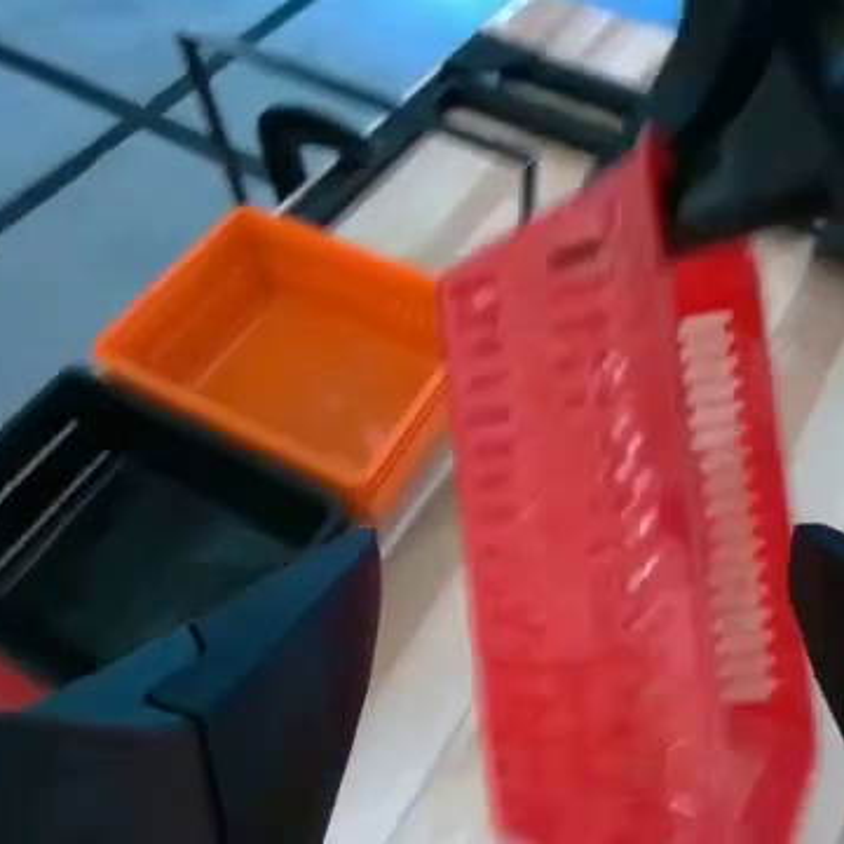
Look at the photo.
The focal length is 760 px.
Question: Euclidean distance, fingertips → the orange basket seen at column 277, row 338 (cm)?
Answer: Approximately 34.2 cm.

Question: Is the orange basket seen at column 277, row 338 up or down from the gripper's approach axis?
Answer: The gripper should go down.

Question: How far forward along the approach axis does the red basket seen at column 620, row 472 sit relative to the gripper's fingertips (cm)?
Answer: I'd say 3.8 cm.

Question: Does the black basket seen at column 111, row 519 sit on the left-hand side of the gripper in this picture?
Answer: yes

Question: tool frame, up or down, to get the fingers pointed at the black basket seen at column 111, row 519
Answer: Shift down.

